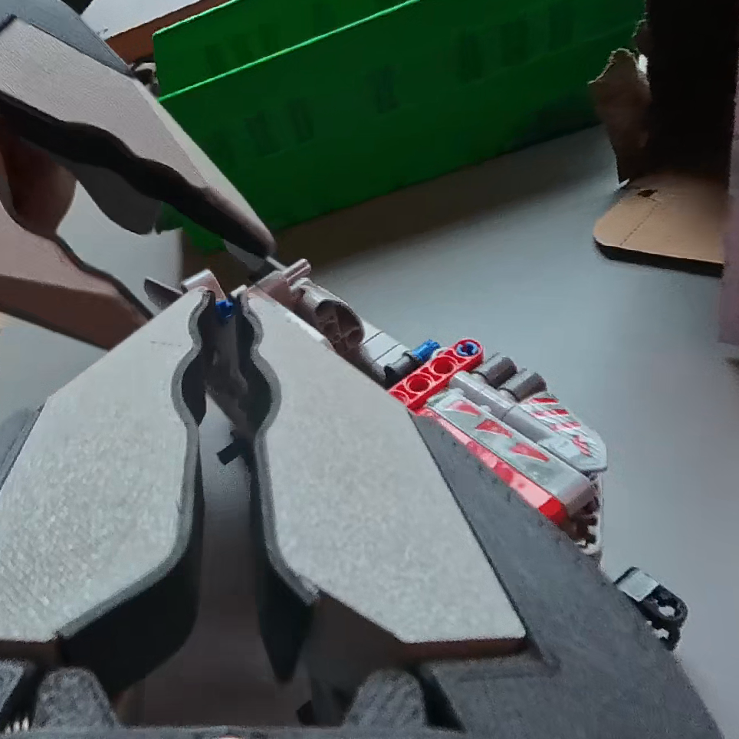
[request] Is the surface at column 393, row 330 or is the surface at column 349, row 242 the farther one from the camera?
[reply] the surface at column 349, row 242
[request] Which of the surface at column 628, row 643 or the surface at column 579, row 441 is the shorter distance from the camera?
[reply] the surface at column 628, row 643
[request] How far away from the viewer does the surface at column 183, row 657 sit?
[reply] 0.189 m
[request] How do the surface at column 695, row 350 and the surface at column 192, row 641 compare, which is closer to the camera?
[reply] the surface at column 192, row 641
